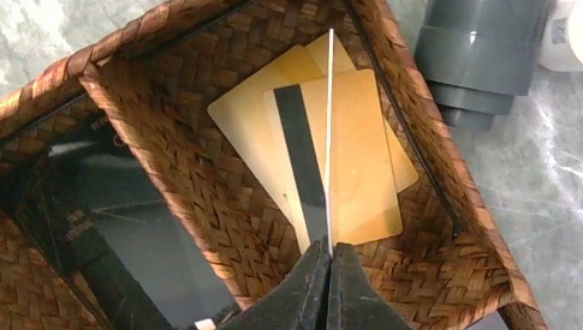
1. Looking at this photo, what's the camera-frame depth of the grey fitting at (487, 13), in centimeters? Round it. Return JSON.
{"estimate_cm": 20}
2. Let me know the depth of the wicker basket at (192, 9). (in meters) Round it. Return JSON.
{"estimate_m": 0.18}
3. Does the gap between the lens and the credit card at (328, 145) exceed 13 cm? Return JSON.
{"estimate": true}
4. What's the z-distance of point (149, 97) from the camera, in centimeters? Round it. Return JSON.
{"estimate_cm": 22}
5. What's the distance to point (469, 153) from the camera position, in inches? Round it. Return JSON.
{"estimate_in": 10}
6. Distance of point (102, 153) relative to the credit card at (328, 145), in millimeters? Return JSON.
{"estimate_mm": 105}
